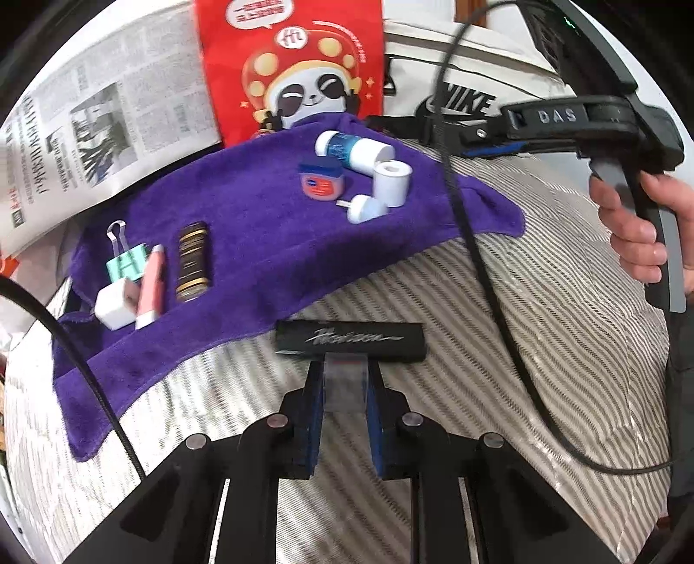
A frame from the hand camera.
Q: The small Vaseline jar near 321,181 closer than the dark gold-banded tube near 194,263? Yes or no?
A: No
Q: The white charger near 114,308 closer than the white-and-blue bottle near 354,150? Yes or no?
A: Yes
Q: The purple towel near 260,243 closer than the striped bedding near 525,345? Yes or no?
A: No
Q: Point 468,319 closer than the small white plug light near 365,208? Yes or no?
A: Yes
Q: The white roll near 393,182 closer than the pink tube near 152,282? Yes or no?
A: No
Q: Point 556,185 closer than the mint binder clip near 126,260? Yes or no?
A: No
